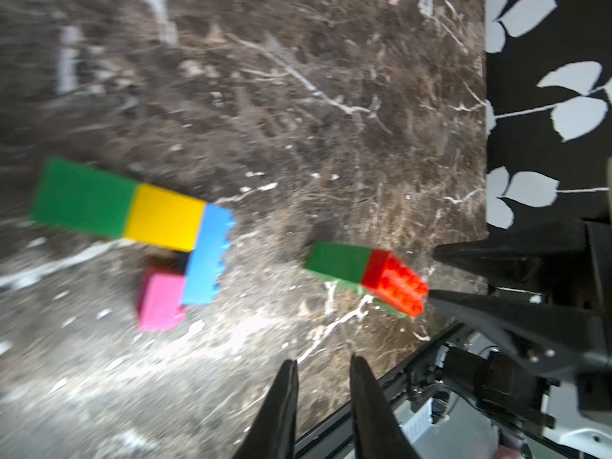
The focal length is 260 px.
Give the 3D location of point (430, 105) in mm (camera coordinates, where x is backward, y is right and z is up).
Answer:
(-406, 205, 191)

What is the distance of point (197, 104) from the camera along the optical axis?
204 mm

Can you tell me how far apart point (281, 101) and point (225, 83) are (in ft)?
0.174

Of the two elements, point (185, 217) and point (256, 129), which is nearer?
point (185, 217)

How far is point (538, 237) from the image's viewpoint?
139 millimetres

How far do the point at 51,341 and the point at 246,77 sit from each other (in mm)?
221

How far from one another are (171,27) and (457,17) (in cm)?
51.2

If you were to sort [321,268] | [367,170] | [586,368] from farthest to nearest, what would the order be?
[367,170], [321,268], [586,368]

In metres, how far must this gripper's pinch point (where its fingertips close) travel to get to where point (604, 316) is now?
0.124

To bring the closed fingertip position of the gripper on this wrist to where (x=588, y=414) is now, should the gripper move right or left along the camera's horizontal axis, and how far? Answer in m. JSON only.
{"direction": "right", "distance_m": 0.135}

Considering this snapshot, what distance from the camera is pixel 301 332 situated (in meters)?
0.271

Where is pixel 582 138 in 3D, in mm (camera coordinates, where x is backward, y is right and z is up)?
(-477, 553, 170)

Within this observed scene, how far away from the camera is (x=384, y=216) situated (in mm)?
346

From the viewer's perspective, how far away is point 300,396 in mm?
274

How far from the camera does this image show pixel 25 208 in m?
0.155

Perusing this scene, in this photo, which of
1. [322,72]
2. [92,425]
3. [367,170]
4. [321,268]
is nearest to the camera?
[92,425]

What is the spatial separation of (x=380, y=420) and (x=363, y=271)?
14.9 cm

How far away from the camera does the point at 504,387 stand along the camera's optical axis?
0.325m

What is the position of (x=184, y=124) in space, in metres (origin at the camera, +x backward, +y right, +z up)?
(-0.199, -0.092, 0.075)

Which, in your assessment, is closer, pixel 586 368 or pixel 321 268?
pixel 586 368

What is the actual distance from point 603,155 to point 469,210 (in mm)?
259

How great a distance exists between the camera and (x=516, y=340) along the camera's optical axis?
141 millimetres

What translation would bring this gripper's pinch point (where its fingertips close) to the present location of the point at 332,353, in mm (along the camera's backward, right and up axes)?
(-202, 25, -85)

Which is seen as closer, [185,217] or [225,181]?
[185,217]

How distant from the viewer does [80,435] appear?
6.82 inches

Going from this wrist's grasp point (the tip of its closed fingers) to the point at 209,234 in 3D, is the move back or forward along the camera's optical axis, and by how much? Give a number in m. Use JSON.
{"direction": "forward", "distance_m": 0.086}

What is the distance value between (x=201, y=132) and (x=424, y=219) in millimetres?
343
